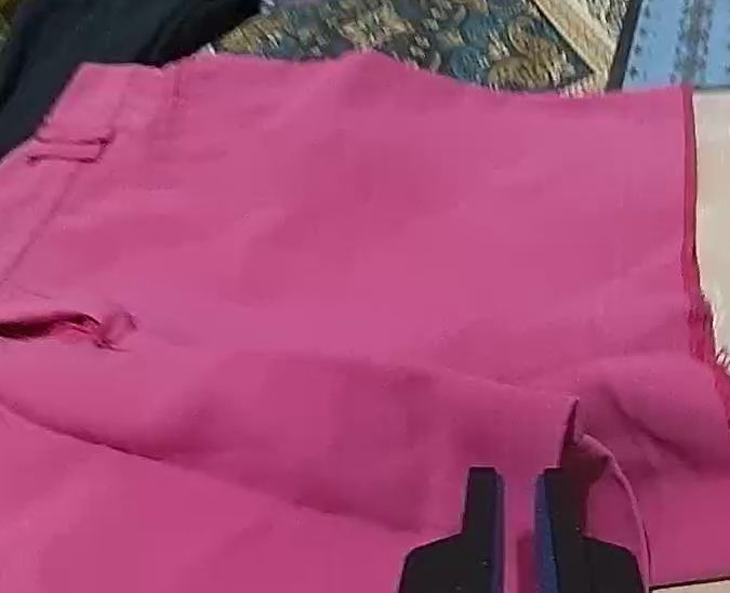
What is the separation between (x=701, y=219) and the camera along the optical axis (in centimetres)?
20.9

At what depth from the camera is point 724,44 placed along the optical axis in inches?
10.38

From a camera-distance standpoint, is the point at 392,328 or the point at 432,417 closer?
the point at 432,417

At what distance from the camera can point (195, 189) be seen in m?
0.271

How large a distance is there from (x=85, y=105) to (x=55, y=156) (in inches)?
1.39

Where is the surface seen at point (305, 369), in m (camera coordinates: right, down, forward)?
(-0.015, 0.017, 0.161)

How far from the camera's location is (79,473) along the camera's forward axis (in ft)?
0.584

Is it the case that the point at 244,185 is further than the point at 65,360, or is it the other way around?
the point at 244,185

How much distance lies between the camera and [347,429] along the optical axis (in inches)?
5.86

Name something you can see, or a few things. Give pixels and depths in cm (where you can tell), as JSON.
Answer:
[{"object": "frayed leg hem", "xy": [729, 392]}, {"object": "pink pants", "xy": [202, 316], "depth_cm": 21.6}]

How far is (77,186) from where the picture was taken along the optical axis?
0.285 meters

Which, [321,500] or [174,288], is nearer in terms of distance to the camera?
[321,500]

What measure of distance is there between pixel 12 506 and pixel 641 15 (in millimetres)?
333

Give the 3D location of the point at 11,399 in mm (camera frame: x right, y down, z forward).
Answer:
(-122, 32, 202)

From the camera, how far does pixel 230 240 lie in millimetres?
245

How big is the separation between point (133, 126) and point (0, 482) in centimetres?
18.3

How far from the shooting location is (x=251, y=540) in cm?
15.1

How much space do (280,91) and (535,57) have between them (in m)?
0.120
